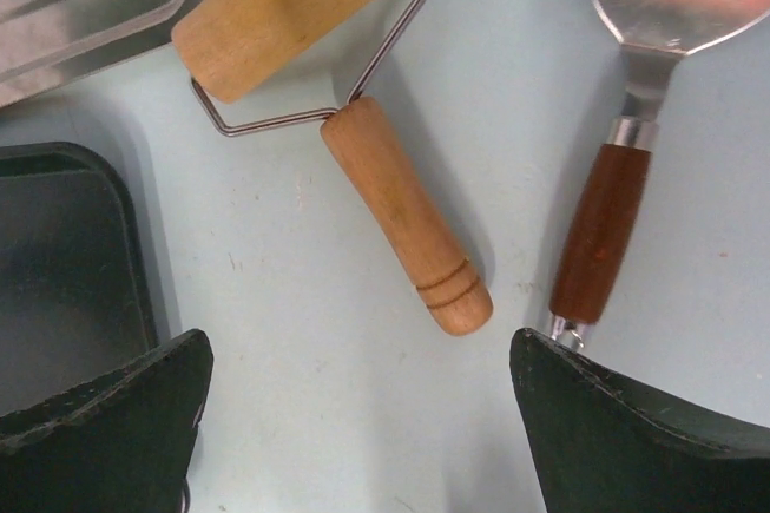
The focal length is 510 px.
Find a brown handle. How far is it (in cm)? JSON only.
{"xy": [357, 133], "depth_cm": 21.7}
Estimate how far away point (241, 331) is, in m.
0.287
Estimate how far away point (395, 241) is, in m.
0.231
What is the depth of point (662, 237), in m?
0.231
